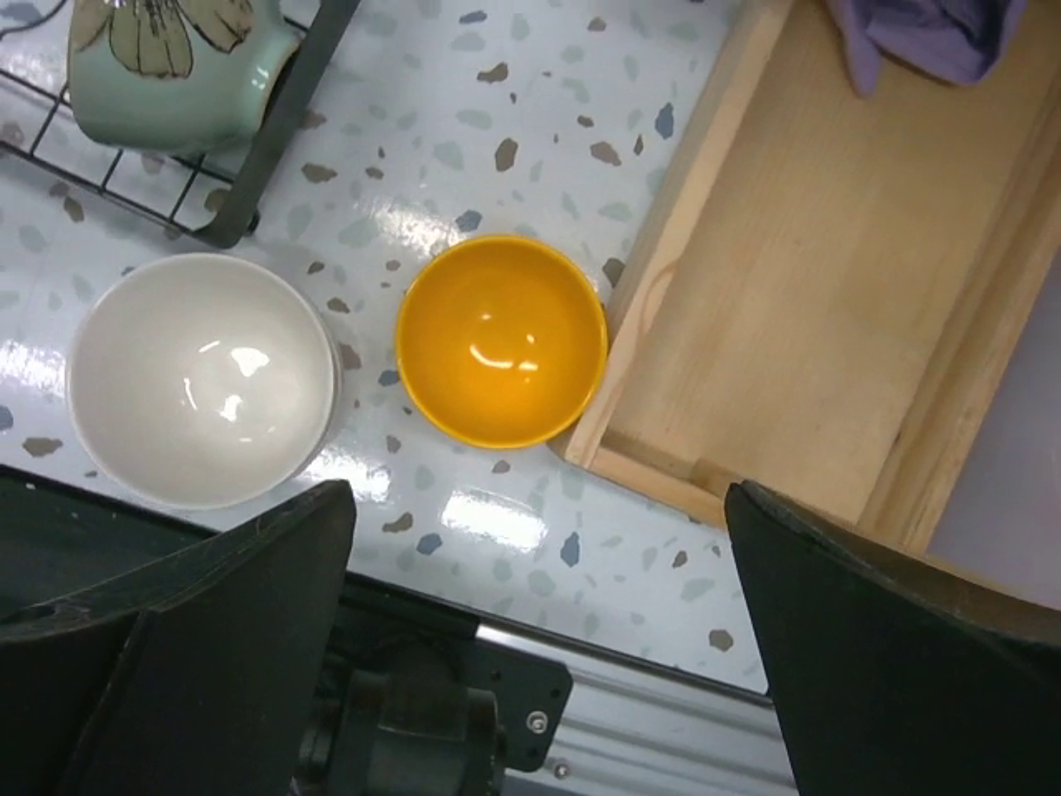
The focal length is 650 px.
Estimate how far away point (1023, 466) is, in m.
0.392
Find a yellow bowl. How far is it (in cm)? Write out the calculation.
Position in the image: (503, 330)
Edge pixels: (397, 342), (607, 342)
Size in pixels = 607 - 397 = 210 px
Real size: about 10.9 cm
Depth = focal length * real size / size in pixels = 650 * 10.9 / 210 = 33.7 cm
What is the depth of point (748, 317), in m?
0.418
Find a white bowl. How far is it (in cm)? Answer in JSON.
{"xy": [204, 365], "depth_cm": 37.0}
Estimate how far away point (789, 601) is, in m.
0.109
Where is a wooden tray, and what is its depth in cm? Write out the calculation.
Position in the image: (819, 307)
Edge pixels: (670, 168), (1024, 324)
Size in pixels = sqrt((1024 - 670)^2 + (324 - 168)^2) = 387 px
Real size: about 24.1 cm
Depth = focal length * real size / size in pixels = 650 * 24.1 / 387 = 40.5 cm
